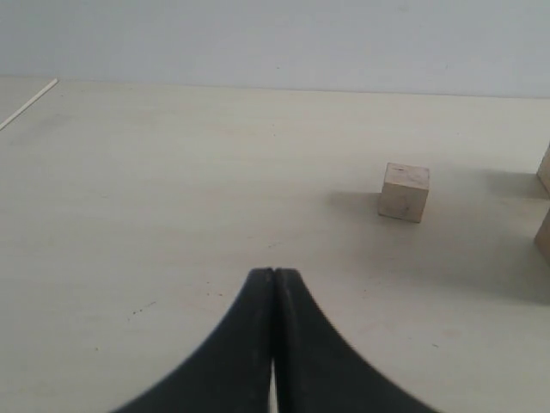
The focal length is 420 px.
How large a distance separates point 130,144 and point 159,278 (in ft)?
0.758

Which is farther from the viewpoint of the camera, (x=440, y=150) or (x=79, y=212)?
(x=440, y=150)

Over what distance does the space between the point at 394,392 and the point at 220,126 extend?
0.517 metres

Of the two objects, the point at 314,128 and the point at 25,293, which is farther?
the point at 314,128

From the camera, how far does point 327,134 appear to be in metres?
0.551

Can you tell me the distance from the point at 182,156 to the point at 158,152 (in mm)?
31

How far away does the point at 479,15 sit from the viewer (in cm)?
59.1

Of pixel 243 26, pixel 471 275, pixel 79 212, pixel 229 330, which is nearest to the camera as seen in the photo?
pixel 229 330

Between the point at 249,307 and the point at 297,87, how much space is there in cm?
60.5

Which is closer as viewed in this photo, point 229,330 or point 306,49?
point 229,330

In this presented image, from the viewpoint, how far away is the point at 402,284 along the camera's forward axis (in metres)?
0.347

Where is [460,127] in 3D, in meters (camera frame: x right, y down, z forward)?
(0.251, -0.080, 0.572)

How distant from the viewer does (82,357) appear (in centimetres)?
29.0

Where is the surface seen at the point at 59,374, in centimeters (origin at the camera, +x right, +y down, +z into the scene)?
(-14.0, 12.3, 28.0)

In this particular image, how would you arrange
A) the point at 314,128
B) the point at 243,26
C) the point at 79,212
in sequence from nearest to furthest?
the point at 79,212
the point at 314,128
the point at 243,26

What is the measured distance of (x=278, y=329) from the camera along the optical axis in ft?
0.320

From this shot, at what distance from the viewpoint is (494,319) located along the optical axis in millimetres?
322

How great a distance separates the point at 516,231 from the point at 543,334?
11.7cm

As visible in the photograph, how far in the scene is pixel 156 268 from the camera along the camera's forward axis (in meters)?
0.356

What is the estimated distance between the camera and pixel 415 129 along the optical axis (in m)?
0.567

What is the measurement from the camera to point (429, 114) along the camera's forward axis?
1.981 feet

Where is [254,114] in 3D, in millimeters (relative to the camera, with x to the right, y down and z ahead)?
(-26, -102, 594)

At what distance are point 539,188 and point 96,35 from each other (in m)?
0.624
